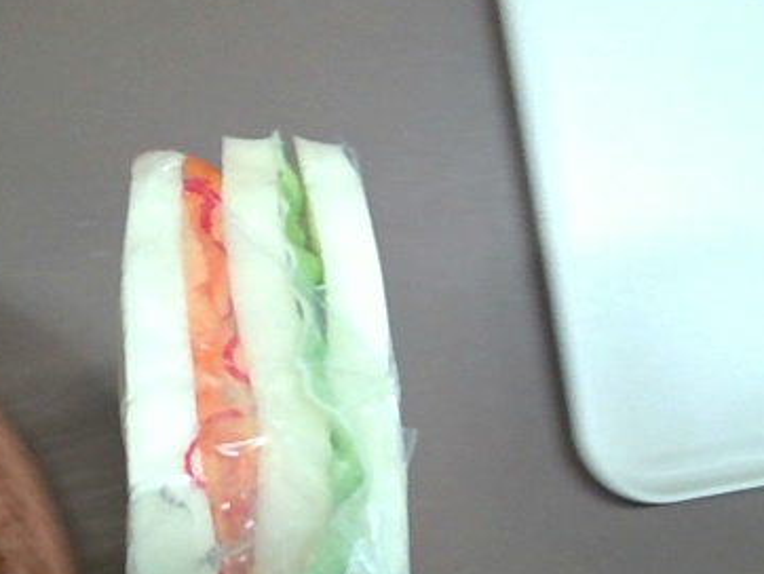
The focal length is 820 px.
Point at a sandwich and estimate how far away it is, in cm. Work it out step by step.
Pixel: (262, 402)
Edges: (130, 503), (405, 499)
Size in pixels = √((405 - 130)² + (503 - 499)²) = 275 px
True size ≈ 3.9 cm
Distance from the camera = focal length × true size / size in pixels = 820 × 3.9 / 275 = 11.6 cm
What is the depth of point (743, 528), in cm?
33.6
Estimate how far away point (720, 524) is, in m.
0.34
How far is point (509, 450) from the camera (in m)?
0.34
